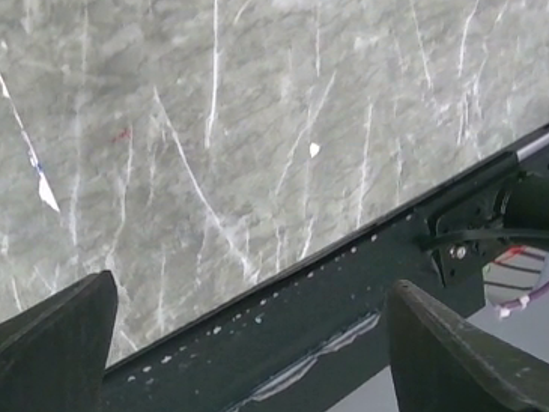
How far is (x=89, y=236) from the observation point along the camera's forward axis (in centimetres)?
33.8

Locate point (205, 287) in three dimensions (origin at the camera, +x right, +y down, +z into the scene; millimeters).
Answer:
(-45, 54, 385)

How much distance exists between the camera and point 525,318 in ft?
1.914

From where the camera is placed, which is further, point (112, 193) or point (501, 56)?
point (501, 56)

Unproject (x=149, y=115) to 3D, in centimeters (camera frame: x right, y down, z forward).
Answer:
(-7.3, -5.3, 34.4)

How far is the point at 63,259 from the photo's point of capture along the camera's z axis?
33.3 cm

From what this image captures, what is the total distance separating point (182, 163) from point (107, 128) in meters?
0.051

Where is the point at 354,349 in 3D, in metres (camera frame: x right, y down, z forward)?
(0.063, 0.113, 0.460)

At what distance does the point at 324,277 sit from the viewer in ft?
1.428

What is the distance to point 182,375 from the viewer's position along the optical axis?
38.7 centimetres

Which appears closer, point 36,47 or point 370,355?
point 36,47

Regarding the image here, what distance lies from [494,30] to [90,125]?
33.8cm

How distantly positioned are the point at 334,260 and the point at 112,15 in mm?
228

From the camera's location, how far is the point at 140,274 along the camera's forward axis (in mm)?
359

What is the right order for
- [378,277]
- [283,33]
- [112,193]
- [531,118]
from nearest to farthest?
1. [112,193]
2. [283,33]
3. [378,277]
4. [531,118]

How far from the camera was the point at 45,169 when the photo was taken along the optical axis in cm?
31.8

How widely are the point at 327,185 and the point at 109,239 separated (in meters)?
0.159

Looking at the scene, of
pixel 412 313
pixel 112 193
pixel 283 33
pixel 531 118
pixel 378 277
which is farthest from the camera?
pixel 531 118

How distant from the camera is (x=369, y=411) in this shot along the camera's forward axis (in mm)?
485

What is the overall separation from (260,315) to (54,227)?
15.5cm

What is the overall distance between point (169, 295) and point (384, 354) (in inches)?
7.88

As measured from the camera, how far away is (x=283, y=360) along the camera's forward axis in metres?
0.429

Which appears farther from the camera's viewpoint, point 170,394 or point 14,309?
point 170,394
